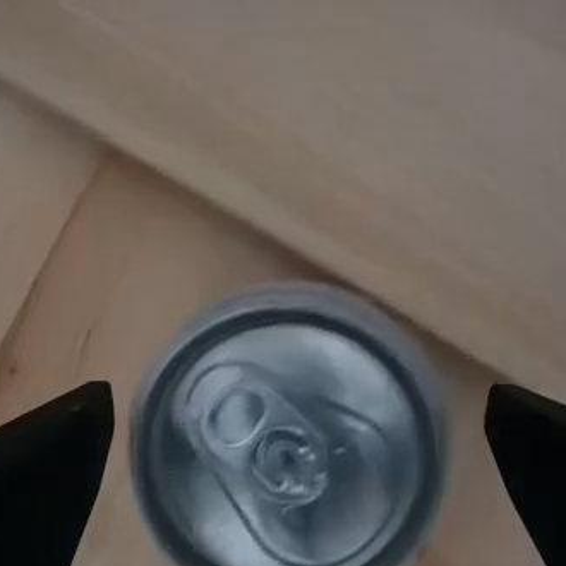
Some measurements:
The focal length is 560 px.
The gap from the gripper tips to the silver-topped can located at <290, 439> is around 2.4 centimetres.
